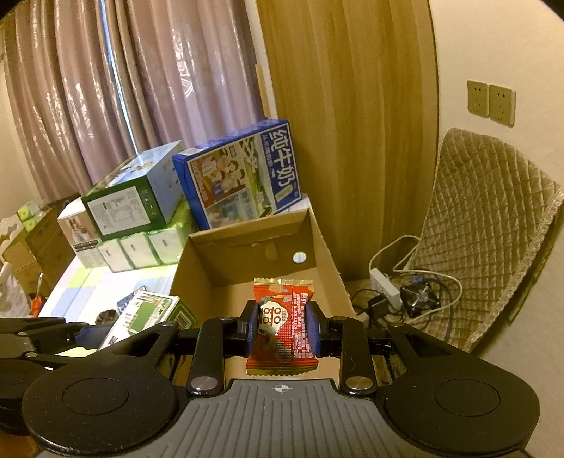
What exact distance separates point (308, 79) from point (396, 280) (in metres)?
0.698

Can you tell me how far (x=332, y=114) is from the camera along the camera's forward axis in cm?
64.9

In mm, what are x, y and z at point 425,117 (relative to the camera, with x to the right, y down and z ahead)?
(449, -393, 665)

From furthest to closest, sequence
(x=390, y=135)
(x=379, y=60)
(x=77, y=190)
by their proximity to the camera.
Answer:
1. (x=77, y=190)
2. (x=390, y=135)
3. (x=379, y=60)

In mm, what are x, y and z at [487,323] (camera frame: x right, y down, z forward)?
(507, 196, 481)

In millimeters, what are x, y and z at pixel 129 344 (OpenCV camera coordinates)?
(-49, 32, 71)

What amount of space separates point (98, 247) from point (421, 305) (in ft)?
3.081

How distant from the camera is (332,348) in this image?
96mm

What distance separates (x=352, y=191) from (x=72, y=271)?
3.066 ft

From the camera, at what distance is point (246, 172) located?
0.586 metres

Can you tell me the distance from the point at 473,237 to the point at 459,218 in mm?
76

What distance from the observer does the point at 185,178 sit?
533mm

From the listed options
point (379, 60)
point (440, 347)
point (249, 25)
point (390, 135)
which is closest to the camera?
point (440, 347)

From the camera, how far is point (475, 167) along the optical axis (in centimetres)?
50.7

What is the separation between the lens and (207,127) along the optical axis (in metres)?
1.362

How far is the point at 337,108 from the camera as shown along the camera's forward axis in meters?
0.640

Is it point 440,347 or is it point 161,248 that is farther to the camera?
point 161,248

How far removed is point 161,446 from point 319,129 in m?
0.739

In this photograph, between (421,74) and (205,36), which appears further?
(205,36)

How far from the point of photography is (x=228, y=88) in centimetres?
128.8

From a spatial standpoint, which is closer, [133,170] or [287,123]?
[133,170]

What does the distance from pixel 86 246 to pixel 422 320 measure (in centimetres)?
101.4

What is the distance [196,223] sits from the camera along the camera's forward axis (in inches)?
25.01
